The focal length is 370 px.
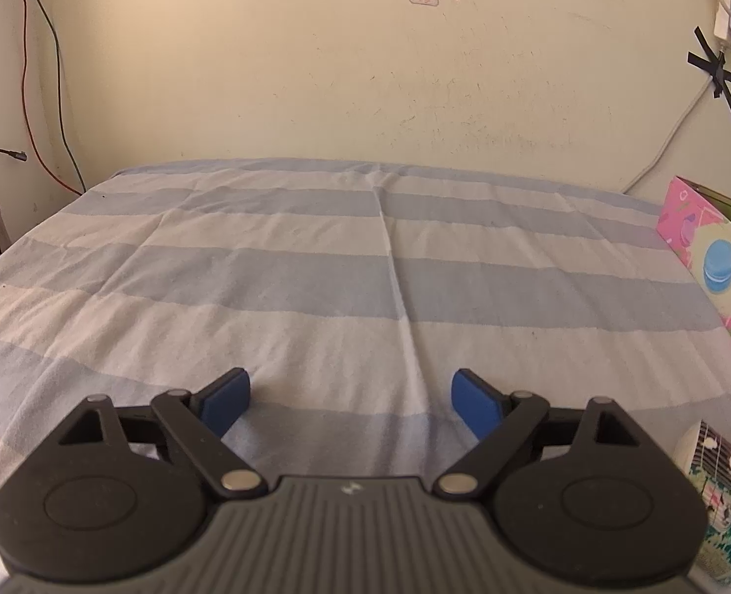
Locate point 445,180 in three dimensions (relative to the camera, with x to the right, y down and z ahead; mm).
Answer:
(88, -126, 381)

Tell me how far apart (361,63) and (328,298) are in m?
0.321

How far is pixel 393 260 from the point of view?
236 millimetres

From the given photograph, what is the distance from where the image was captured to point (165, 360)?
0.162 meters

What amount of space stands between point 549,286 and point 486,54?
309 millimetres

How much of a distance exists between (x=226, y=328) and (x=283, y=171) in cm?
25.7

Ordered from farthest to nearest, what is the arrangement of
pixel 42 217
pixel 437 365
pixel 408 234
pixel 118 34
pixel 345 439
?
pixel 42 217
pixel 118 34
pixel 408 234
pixel 437 365
pixel 345 439

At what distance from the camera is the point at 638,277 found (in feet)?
0.791

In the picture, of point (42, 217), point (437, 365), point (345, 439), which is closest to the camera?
point (345, 439)

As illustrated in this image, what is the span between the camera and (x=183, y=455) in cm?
6.8

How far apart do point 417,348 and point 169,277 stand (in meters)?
0.162

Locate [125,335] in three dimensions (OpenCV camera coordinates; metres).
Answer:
(-0.132, 0.022, 0.172)

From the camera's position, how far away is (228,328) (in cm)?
18.3

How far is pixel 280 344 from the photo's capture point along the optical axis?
17.6 cm

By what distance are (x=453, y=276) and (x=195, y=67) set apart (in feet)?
1.351

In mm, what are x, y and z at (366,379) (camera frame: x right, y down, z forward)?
(1, 36, 160)

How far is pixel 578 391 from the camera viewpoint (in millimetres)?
154

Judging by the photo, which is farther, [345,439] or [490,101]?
[490,101]

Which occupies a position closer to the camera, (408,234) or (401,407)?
(401,407)

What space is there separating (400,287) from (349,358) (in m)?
0.063

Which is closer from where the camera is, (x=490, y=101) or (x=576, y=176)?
(x=490, y=101)

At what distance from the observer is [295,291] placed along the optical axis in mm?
210

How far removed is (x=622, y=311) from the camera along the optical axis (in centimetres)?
20.6
